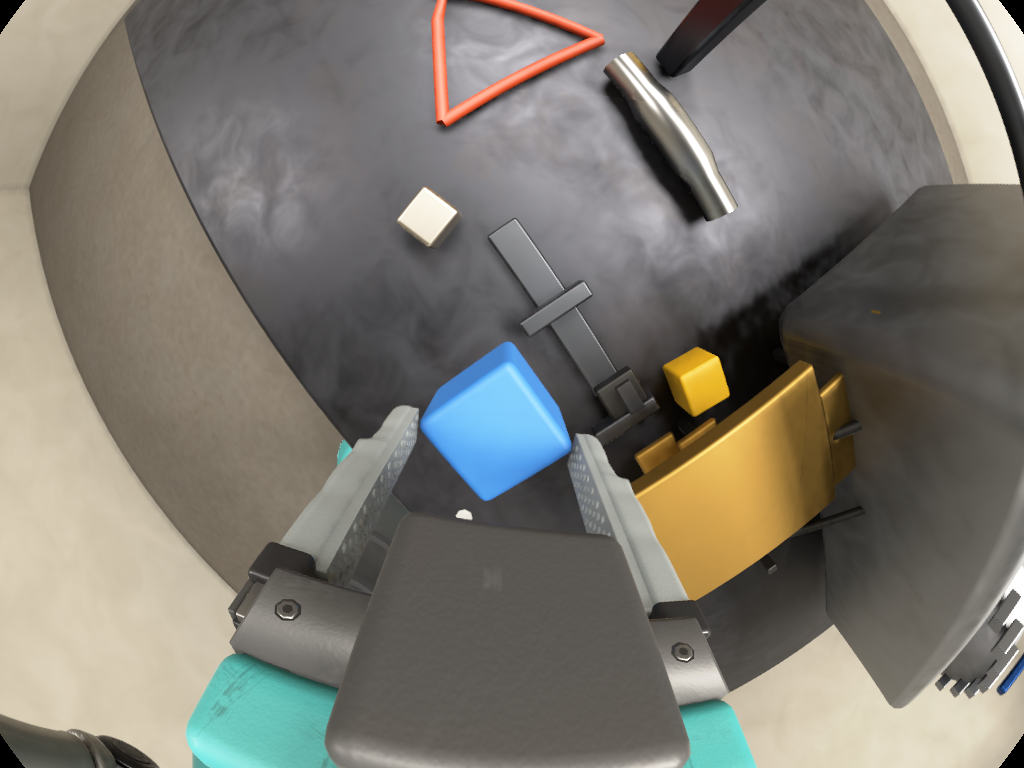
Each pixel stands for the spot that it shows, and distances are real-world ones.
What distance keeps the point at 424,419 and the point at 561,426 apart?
5.9 cm

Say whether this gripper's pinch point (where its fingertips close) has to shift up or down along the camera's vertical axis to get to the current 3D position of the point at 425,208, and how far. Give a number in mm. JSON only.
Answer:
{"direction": "up", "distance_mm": 183}

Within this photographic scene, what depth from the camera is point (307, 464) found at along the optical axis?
4.263 ft

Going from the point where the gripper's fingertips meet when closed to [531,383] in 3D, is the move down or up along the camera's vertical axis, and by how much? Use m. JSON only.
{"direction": "up", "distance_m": 0.024}

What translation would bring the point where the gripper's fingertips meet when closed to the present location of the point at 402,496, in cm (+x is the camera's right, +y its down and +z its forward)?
(-12.8, 11.5, 26.9)

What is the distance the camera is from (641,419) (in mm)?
375

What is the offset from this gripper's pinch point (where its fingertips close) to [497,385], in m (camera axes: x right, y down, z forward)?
(0.002, -0.024, -0.018)

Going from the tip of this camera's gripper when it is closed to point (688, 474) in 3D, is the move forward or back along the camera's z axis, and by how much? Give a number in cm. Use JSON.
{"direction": "forward", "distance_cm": 7.0}

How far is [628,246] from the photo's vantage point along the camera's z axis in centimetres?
35.2

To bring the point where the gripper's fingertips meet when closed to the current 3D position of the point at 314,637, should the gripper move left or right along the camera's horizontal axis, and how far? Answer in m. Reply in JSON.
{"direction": "left", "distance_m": 0.022}

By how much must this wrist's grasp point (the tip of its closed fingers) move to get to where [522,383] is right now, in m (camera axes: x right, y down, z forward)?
(0.012, -0.024, -0.017)

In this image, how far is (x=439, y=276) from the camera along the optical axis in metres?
0.36

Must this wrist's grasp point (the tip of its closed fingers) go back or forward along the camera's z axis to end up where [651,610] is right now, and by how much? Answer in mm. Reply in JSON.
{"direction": "back", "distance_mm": 95}

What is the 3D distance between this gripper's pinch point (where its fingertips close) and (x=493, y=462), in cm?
1.2

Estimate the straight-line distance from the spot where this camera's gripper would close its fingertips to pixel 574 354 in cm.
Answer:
22.6

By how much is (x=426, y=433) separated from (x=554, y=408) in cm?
6.3

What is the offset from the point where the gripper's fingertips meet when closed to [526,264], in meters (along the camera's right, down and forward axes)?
(0.022, -0.139, 0.181)

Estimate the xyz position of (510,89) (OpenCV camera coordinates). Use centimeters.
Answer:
(-0.2, -30.2, 30.1)

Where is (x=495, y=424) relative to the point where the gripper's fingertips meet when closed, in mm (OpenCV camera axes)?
(1, -7, -13)

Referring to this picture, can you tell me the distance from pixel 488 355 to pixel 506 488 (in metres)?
0.07
